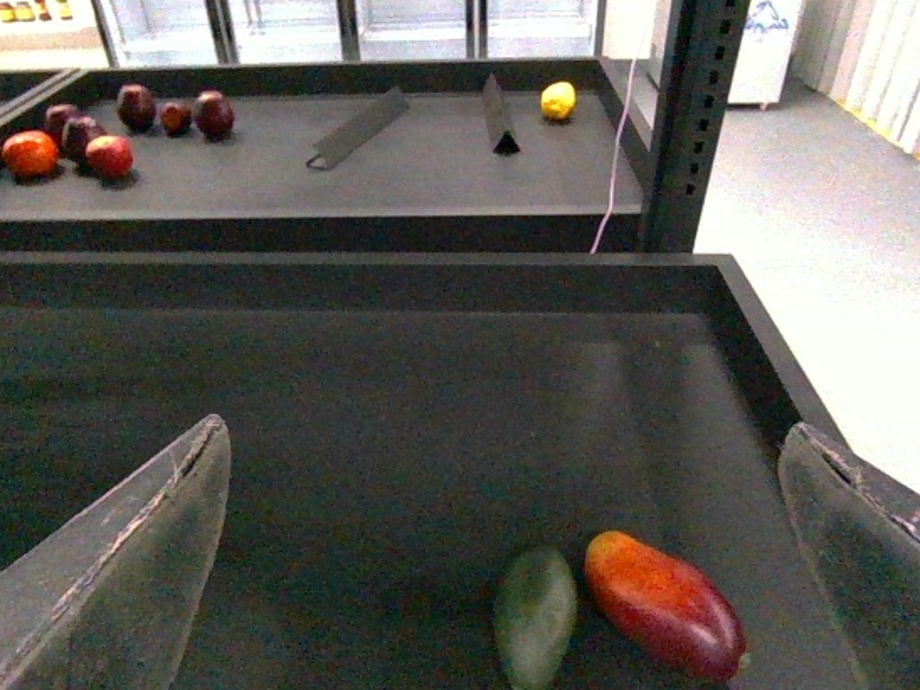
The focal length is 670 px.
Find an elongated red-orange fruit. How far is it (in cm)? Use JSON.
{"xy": [656, 598], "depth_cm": 46.2}
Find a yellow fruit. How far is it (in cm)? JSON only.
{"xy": [559, 96], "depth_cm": 132.9}
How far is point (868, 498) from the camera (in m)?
0.08
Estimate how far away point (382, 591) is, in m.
0.51
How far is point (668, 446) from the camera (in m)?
0.65
